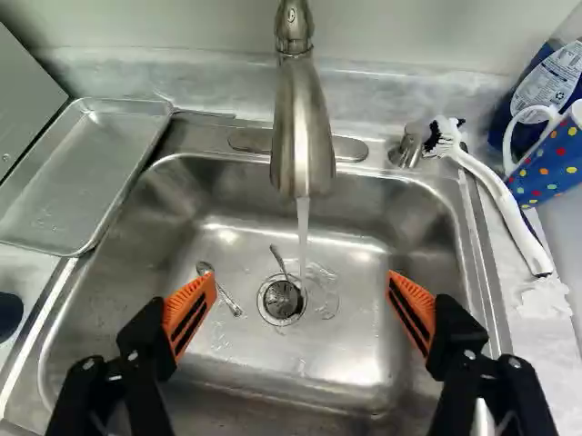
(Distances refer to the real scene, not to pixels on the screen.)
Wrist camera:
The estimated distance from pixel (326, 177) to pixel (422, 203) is 303mm.
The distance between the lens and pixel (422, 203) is 389mm.
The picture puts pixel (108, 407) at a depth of 102mm.
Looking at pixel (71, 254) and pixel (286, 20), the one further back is pixel (71, 254).
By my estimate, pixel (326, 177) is 161mm from the camera.
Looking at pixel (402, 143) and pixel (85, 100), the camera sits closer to pixel (402, 143).
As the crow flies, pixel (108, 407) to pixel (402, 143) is 443mm.
